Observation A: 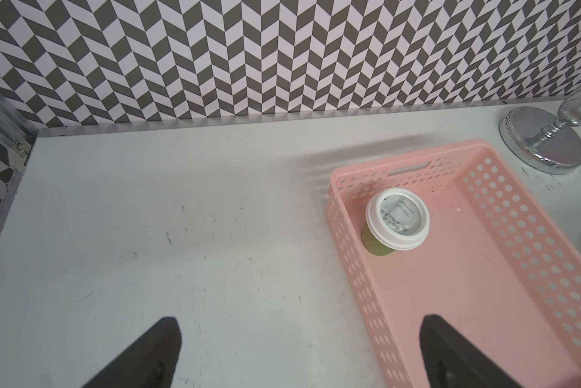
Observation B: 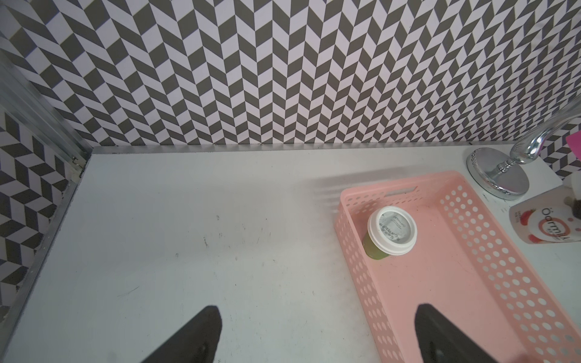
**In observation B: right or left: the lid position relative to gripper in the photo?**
Right.

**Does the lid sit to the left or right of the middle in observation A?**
Right.

